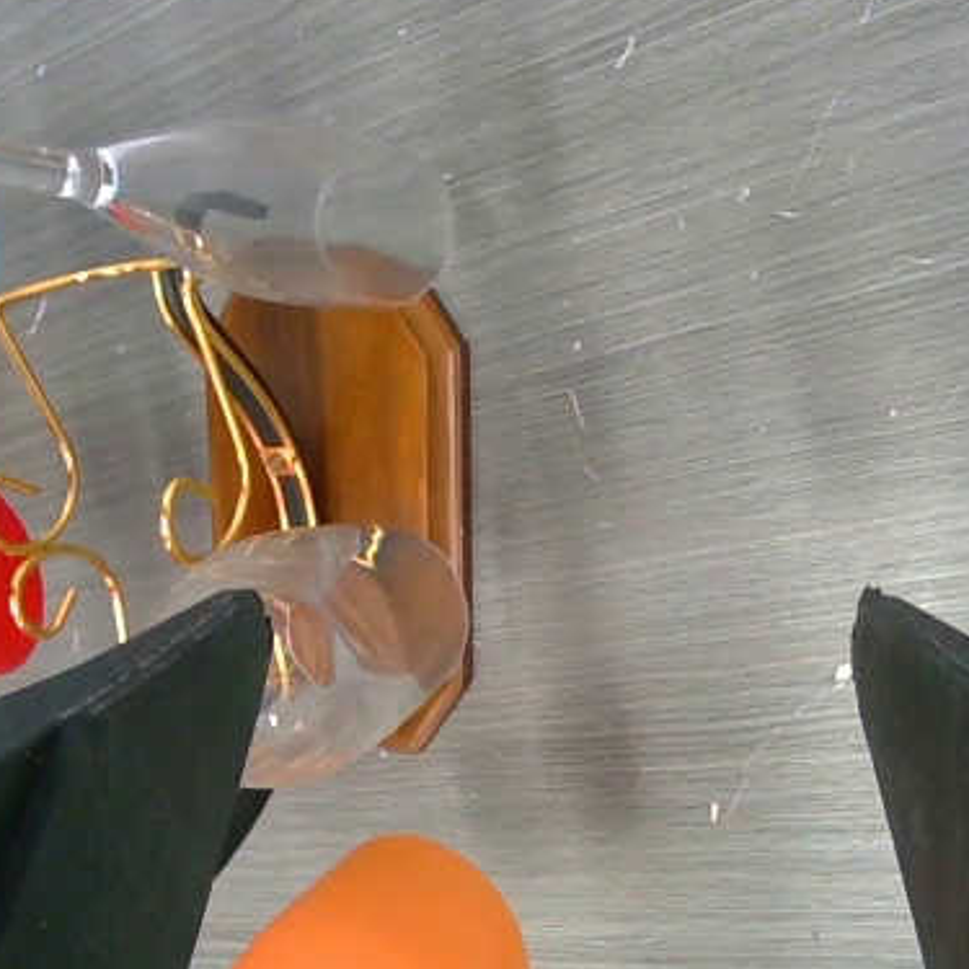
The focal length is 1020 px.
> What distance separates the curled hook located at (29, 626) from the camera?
Around 37.8 cm.
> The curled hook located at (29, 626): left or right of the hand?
My answer: left.
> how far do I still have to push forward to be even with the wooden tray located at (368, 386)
Something like 22.9 cm.
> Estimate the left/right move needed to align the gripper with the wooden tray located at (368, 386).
Close to 8.4 cm left.
